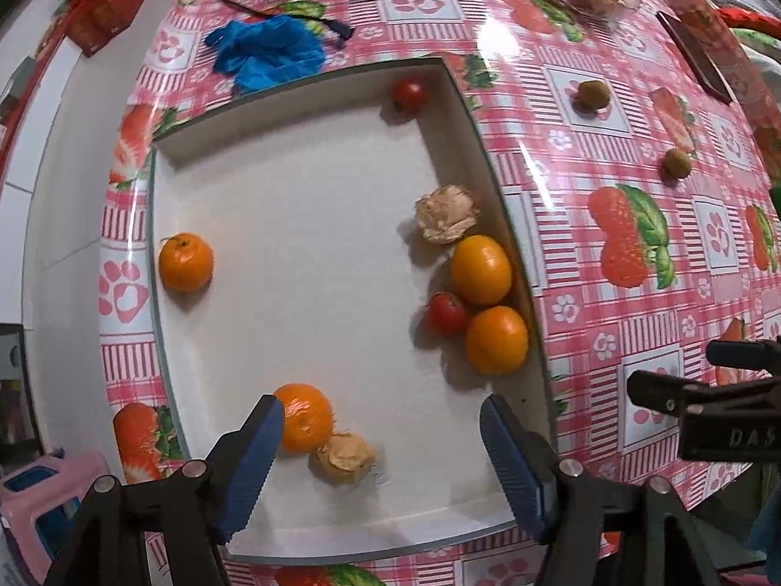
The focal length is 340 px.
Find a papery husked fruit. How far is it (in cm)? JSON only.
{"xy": [344, 458], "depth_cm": 16.8}
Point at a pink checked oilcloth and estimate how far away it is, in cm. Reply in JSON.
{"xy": [581, 213], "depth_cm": 19.7}
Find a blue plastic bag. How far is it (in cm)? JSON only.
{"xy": [266, 51], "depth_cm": 20.2}
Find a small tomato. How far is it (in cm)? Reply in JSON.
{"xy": [445, 313], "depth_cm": 17.5}
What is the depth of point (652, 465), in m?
0.183
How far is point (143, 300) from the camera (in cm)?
19.7
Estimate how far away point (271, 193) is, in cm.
20.2
